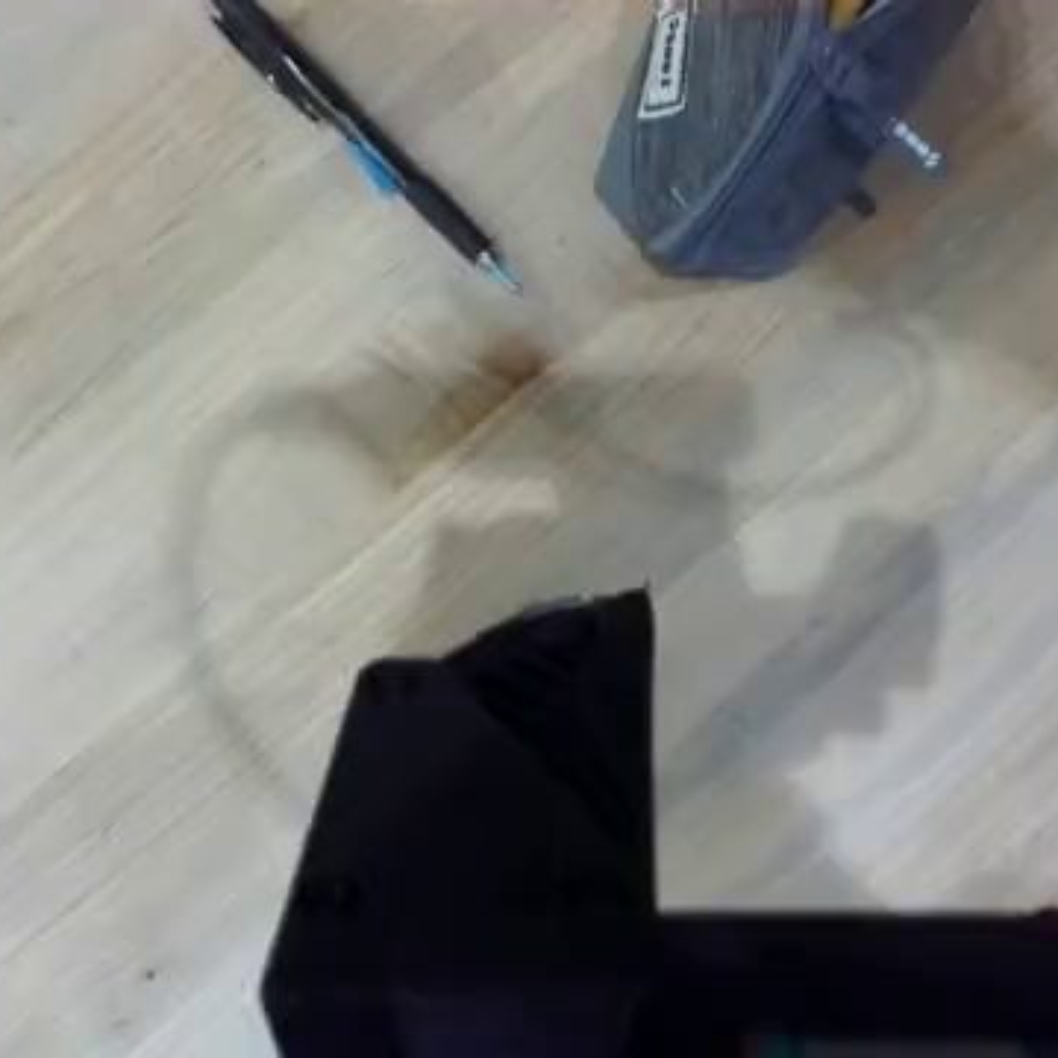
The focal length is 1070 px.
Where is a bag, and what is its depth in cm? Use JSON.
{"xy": [768, 133], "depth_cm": 31.6}
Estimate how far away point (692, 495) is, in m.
0.40
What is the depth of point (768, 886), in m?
0.41
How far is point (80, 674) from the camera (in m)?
0.37
